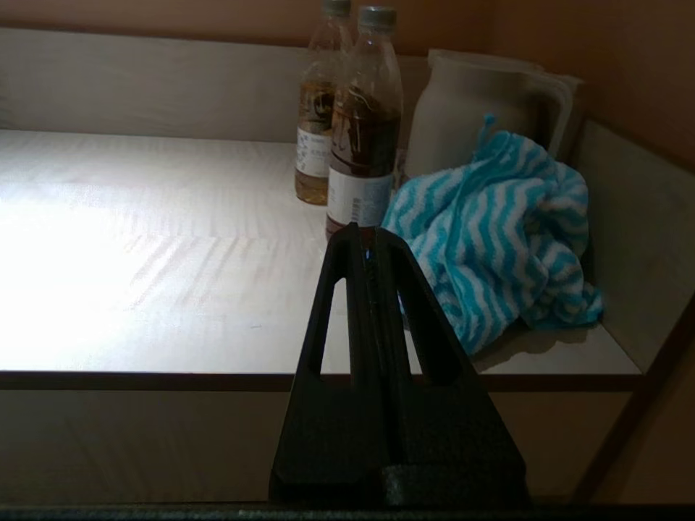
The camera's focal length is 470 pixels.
### If you stretched a string from the spot at (137, 289) straight to the spot at (124, 478), how long would it be? Round it.
16 cm.

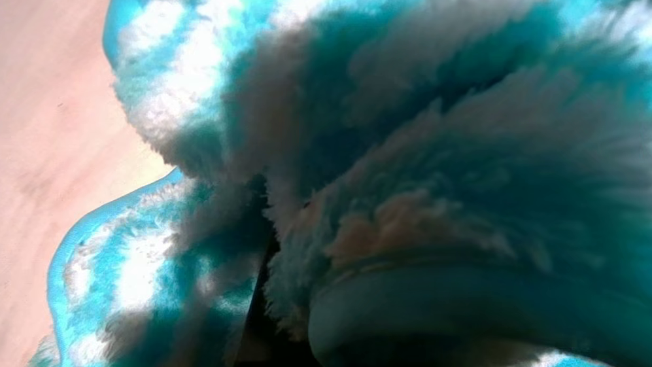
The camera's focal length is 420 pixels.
### If you stretched a string from the spot at (68, 133) straight to the spot at (93, 139), how long would it be? Round it.
1 cm.

